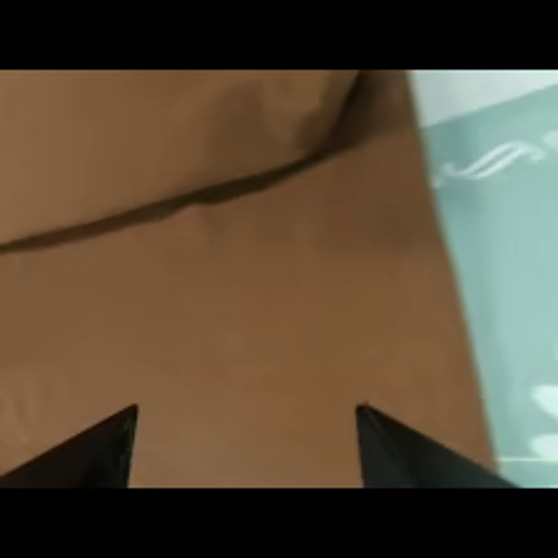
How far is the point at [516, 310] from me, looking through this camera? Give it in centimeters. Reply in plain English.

The camera is 22.1 centimetres from the point at [516, 310].

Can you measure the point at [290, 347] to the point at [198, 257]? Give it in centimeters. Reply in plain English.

The distance is about 6.9 centimetres.

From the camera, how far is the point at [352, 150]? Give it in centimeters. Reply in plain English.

It's 24.1 centimetres away.

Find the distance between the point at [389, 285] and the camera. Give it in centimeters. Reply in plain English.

I'd say 24.6 centimetres.

